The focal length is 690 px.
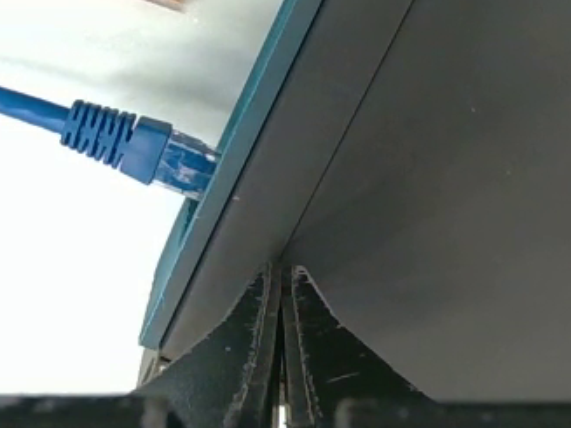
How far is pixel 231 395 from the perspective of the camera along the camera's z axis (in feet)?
0.260

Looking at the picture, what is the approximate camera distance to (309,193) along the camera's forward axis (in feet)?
0.481

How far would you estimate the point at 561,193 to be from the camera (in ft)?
0.490

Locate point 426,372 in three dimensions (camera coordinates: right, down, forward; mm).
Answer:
(34, 38, 164)

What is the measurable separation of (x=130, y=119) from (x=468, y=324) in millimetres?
91

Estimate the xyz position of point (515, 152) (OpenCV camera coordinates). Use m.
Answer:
(0.049, -0.013, 0.146)

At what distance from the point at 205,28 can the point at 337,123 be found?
0.053 meters

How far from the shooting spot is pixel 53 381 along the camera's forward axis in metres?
0.210

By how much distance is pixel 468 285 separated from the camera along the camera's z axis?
156 millimetres

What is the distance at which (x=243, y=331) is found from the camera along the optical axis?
104mm

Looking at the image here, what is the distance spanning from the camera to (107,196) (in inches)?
7.44

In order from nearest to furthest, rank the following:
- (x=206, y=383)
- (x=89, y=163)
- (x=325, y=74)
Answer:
(x=206, y=383) < (x=325, y=74) < (x=89, y=163)

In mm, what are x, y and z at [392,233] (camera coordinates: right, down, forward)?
(23, 4, 151)

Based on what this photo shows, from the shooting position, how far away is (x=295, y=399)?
0.257 feet

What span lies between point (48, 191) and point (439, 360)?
0.369 feet

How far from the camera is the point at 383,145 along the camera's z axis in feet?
0.471

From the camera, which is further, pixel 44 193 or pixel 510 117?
pixel 44 193

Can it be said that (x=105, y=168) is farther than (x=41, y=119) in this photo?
Yes

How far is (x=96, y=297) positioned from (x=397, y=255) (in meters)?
0.094

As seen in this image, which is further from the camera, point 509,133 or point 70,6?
point 70,6

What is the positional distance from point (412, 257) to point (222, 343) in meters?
0.067

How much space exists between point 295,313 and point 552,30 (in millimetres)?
79

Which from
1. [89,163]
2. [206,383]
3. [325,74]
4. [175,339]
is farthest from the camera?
[89,163]
